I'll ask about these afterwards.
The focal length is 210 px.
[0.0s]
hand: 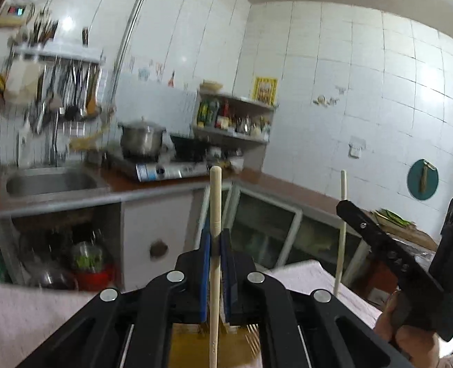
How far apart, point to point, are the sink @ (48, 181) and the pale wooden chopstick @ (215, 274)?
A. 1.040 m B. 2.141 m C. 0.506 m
A
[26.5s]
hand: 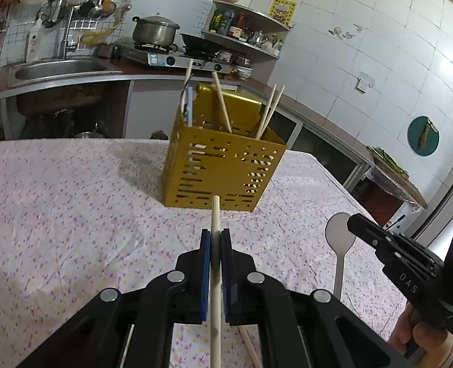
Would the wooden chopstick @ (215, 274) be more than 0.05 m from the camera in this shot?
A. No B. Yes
B
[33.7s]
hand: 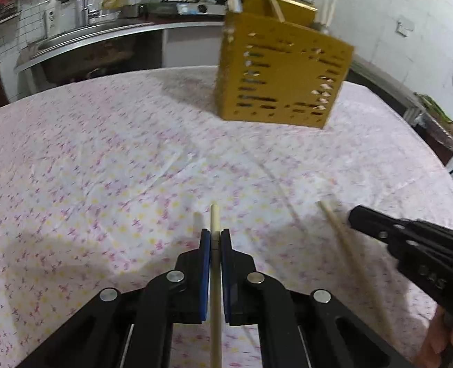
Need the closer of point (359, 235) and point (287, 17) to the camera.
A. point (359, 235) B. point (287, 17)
A
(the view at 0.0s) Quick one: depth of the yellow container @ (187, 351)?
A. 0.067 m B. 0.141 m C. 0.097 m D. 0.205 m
D
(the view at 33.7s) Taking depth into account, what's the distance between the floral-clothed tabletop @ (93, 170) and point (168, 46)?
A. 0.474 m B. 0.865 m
B
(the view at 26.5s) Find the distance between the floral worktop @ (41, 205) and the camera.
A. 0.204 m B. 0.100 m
A
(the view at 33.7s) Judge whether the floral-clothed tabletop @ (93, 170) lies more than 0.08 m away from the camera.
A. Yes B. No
A
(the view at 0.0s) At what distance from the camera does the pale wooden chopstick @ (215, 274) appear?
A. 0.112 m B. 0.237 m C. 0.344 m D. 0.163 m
A
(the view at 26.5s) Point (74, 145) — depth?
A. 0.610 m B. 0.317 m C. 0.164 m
B
